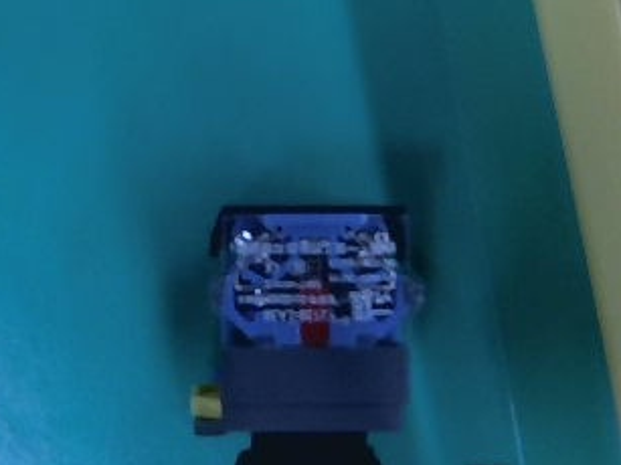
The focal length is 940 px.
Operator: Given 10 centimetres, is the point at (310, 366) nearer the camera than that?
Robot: No
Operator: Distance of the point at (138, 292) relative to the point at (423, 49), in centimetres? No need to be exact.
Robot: 8 centimetres
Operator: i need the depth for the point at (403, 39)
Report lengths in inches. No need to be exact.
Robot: 7 inches
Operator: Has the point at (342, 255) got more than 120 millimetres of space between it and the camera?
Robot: Yes
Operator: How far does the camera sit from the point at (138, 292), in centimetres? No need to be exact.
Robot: 19 centimetres
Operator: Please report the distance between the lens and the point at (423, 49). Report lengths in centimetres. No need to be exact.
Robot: 19 centimetres
